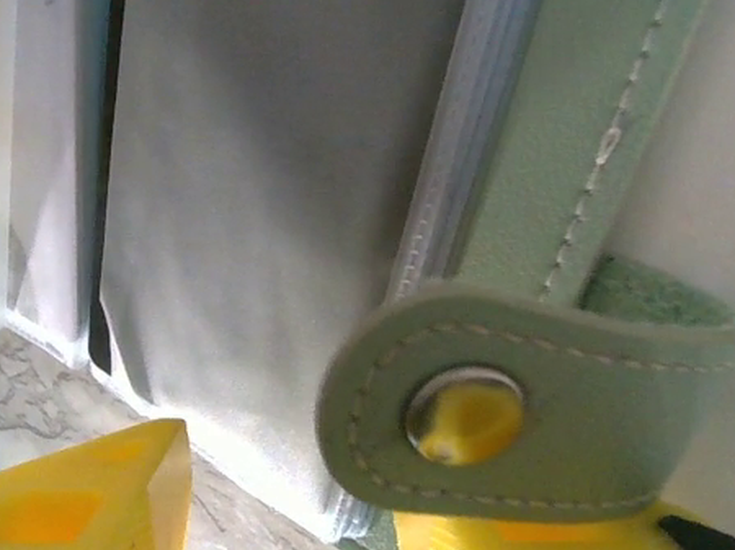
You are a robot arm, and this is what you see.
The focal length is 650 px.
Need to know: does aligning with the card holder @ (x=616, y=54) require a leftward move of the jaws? No
